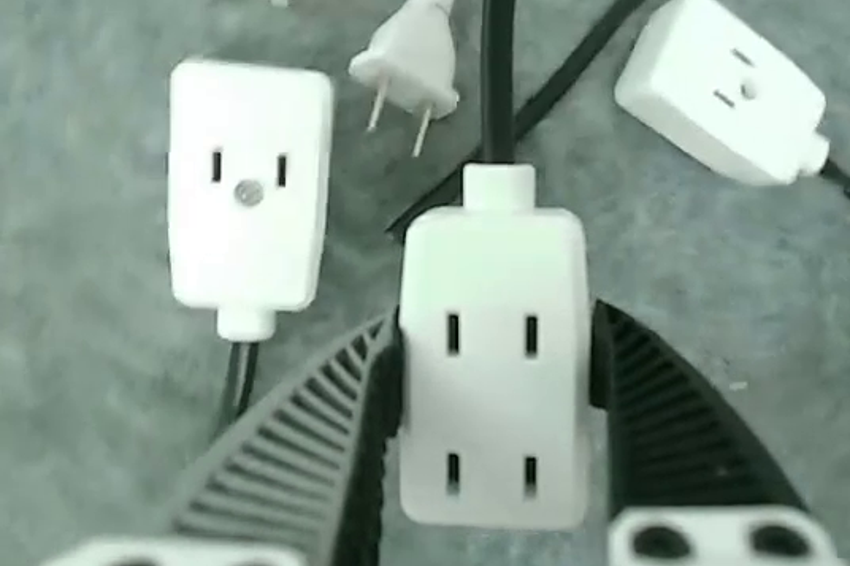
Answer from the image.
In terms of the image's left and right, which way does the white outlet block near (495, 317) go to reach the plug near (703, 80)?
right
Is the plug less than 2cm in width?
nope
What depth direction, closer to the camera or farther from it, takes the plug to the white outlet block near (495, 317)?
closer
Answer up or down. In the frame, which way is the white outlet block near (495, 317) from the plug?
down
